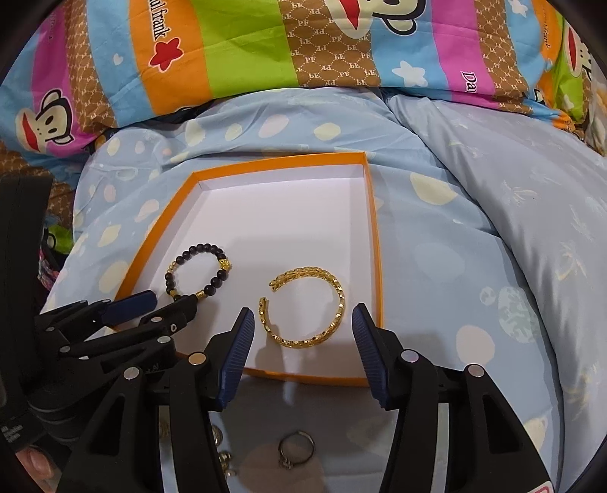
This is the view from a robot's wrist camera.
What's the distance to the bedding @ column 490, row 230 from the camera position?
around 6.4 inches
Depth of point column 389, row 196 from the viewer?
around 8.3 inches
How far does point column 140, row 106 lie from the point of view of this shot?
around 12.2 inches
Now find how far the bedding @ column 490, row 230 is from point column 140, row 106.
around 23.0 inches
